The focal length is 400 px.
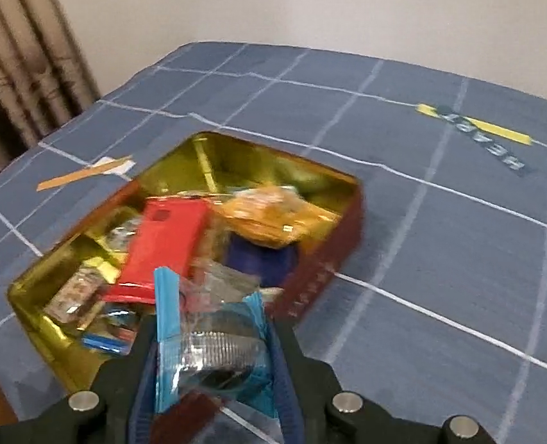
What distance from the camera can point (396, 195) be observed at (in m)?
0.334

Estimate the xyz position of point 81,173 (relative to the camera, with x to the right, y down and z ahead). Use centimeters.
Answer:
(-23.4, -6.1, 44.3)

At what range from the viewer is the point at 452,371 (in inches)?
8.59

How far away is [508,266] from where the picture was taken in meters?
0.263

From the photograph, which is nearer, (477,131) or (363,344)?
(363,344)

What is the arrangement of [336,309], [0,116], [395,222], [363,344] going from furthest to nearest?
1. [0,116]
2. [395,222]
3. [336,309]
4. [363,344]

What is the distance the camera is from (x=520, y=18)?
14.37 inches

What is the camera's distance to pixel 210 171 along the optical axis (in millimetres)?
385

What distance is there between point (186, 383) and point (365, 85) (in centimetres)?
46.2

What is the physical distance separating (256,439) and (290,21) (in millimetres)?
579

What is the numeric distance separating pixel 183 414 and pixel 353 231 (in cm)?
16.8

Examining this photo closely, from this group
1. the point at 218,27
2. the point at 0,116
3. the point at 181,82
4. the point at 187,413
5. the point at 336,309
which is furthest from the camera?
the point at 0,116

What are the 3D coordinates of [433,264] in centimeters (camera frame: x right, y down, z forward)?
(12.1, 3.1, 27.7)

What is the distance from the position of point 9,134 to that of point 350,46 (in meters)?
0.950

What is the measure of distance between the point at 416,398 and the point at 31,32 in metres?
1.174

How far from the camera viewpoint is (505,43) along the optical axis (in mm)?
400

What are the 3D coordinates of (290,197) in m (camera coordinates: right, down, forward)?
(0.012, -0.018, 0.286)

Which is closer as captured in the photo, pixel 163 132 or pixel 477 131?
pixel 477 131

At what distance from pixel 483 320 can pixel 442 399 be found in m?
0.064

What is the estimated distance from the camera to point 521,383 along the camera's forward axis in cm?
20.0

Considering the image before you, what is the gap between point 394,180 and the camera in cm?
34.8

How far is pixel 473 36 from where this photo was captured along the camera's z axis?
0.422 metres

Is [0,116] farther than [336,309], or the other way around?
[0,116]
